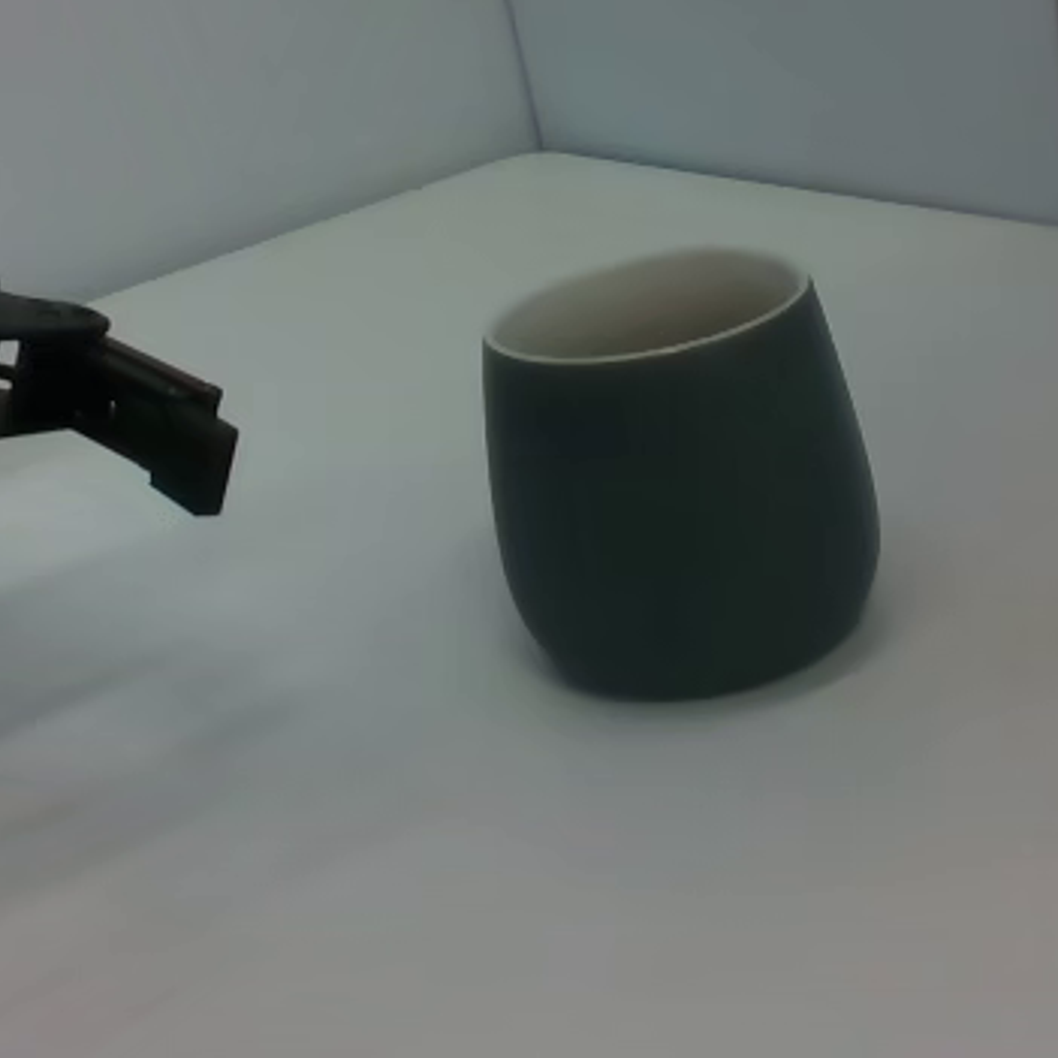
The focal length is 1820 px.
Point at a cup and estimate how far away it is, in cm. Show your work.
Pixel: (679, 468)
Edges: (497, 513), (860, 441)
Size in pixels = sqrt((860 - 497)^2 + (513 - 441)^2) = 370 px
Physical size ≈ 9.2 cm
Distance = focal length * physical size / size in pixels = 1820 * 9.2 / 370 = 45.3 cm
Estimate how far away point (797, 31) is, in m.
0.804
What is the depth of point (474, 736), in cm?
44.2
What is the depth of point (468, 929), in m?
0.373
